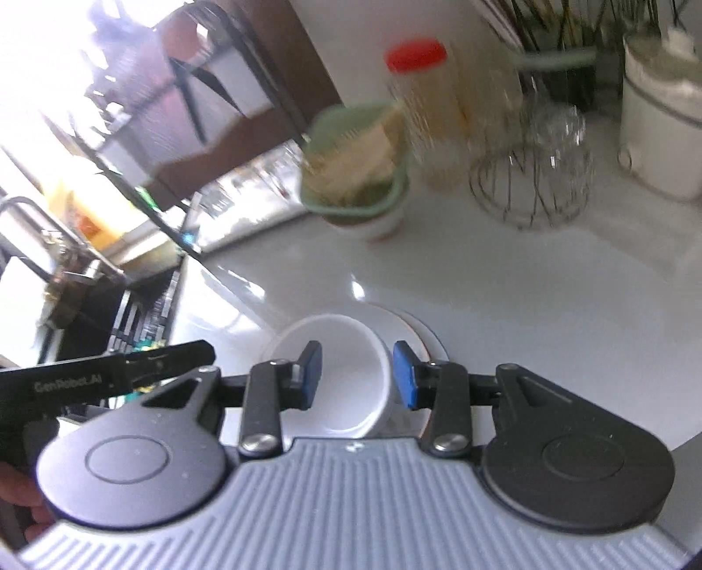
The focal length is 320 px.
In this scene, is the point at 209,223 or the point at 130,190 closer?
the point at 130,190

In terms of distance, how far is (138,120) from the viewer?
1.089ft

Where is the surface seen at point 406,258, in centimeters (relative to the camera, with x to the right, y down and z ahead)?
(6.7, -1.3, 39.3)

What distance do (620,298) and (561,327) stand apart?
83 millimetres

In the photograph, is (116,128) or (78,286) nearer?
(116,128)

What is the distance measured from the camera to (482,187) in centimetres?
40.3

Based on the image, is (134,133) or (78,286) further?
(78,286)

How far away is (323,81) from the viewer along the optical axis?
0.42 metres

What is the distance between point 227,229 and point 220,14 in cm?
37.2

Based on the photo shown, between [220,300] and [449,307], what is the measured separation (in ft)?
1.13

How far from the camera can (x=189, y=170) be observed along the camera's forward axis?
0.45 metres

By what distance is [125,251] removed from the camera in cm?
74.6

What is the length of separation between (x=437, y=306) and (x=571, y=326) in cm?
15.0

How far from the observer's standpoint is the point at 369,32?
0.40 m

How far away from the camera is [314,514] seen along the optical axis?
0.04 m

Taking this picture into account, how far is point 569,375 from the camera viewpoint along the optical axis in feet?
0.80

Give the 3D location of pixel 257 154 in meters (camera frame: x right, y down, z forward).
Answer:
(-0.148, -0.176, 0.456)
